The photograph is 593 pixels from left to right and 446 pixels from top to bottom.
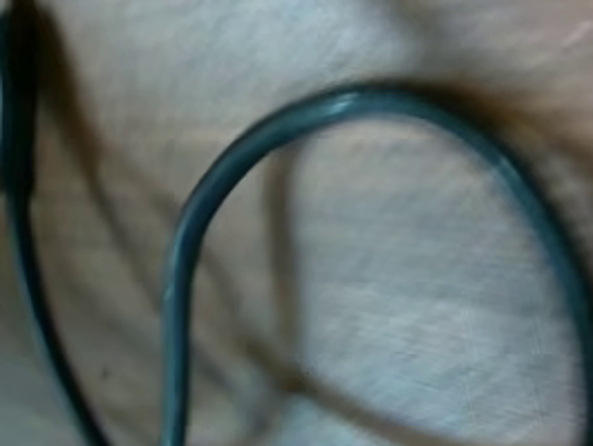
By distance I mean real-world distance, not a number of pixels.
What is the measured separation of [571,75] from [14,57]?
0.359ft

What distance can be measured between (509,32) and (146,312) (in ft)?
0.33

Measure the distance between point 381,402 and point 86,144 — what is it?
3.15 inches

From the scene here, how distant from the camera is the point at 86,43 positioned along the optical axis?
0.14m

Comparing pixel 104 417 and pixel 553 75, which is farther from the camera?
pixel 104 417

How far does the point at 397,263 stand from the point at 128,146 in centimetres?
6.0

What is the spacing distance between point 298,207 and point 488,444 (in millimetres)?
49

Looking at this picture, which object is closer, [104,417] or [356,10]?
[356,10]

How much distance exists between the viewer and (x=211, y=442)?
0.552 feet

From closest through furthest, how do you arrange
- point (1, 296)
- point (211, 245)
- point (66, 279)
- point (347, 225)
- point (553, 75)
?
point (553, 75) → point (347, 225) → point (211, 245) → point (66, 279) → point (1, 296)

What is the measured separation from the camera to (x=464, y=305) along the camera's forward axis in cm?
11.6

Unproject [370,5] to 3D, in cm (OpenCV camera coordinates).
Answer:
(1.0, -3.0, 10.5)

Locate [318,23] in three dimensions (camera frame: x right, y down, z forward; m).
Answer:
(0.003, -0.029, 0.111)

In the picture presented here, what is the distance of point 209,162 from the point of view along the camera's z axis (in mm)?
134

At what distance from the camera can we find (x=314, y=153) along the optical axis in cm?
12.0

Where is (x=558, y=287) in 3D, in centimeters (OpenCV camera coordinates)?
(3.5, 0.9, 10.6)

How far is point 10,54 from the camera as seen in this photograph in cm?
14.9

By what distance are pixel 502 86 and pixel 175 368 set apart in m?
0.09

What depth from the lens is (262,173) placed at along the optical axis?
128mm

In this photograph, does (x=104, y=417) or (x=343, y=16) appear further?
(x=104, y=417)

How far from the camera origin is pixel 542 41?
3.73 inches

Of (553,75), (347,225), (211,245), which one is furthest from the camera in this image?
(211,245)

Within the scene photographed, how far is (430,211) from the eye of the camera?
112 millimetres
